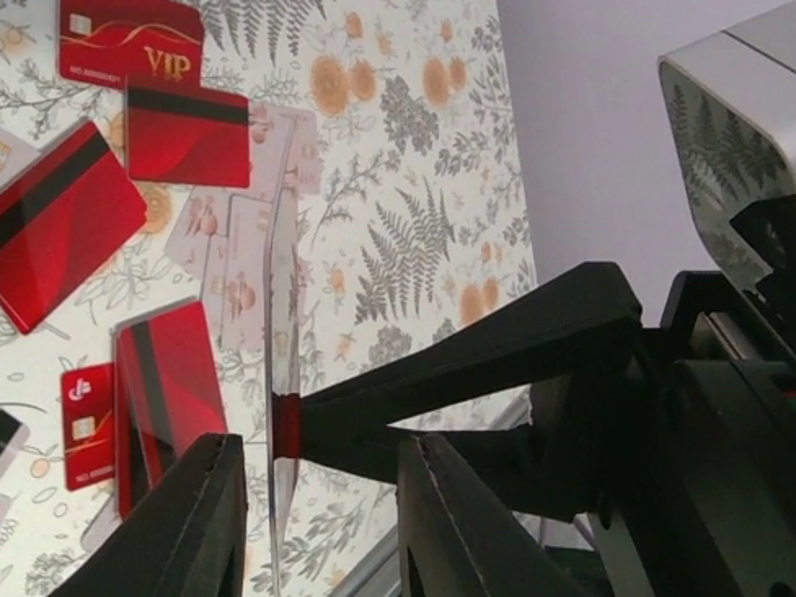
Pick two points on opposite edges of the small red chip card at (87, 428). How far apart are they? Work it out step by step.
Actual span ≈ 5.3 cm
Edge pixels: (87, 367), (87, 485)
Span in the image = 485 - 367 = 118 px
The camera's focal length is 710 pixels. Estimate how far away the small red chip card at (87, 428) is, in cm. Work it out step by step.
Depth = focal length * actual span / span in the image = 710 * 5.3 / 118 = 31.9 cm
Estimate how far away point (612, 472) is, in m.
0.17
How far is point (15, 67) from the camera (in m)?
0.31
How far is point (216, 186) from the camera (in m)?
0.39
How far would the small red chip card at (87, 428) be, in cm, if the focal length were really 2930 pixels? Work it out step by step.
Depth = focal length * actual span / span in the image = 2930 * 5.3 / 118 = 131.6 cm
